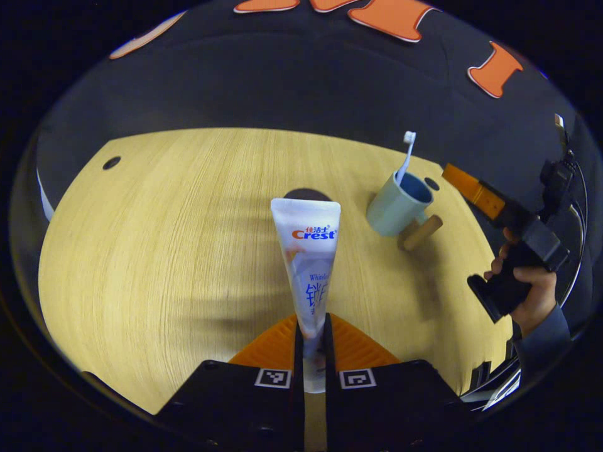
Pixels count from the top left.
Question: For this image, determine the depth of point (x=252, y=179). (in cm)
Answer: About 35.3 cm.

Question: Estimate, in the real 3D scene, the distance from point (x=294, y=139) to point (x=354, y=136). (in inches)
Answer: About 7.0 in.

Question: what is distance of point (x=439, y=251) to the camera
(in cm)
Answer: About 33.0 cm.

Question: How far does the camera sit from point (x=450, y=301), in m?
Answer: About 0.263 m.

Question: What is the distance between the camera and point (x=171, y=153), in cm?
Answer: About 37.7 cm.

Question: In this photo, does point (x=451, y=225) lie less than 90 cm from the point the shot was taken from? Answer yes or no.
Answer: Yes.

